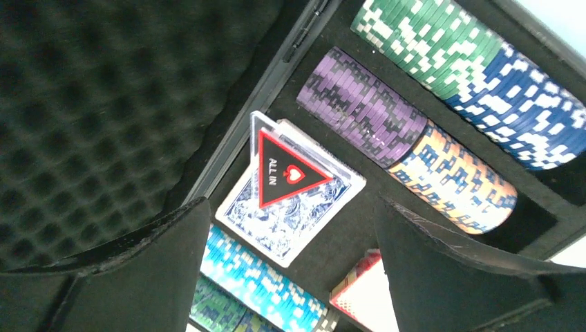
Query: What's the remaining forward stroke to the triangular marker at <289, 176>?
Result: around 3.3cm
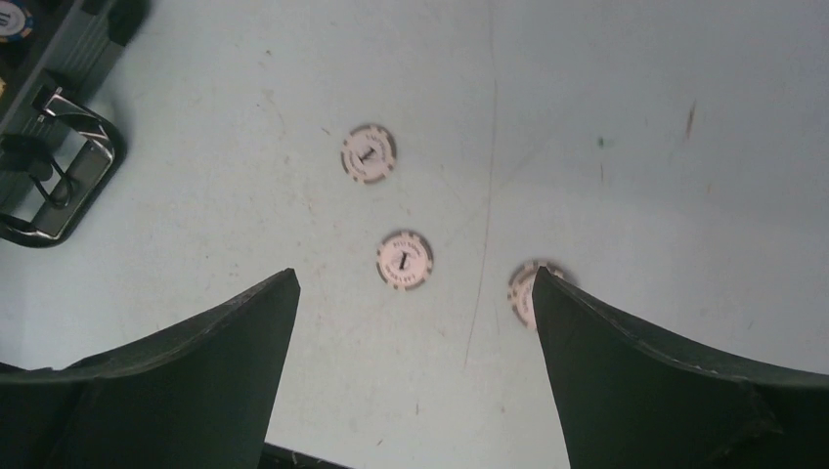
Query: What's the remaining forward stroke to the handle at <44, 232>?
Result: around 14.3cm
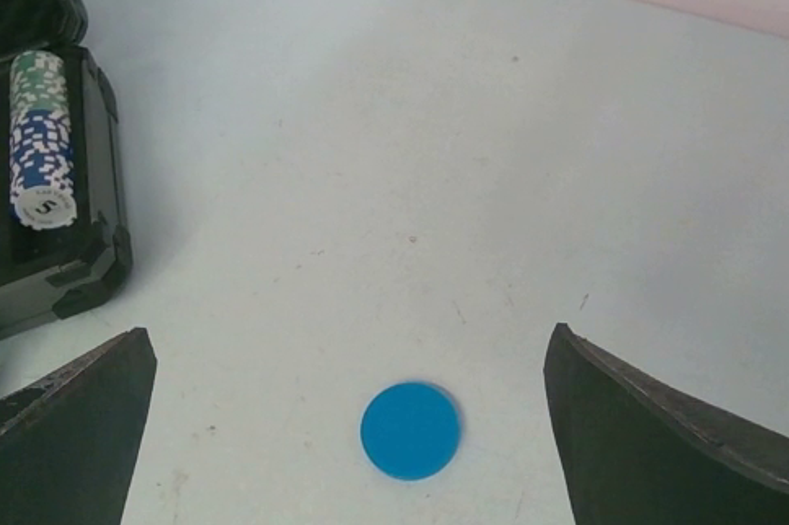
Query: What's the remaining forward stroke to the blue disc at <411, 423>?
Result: around 8.3cm
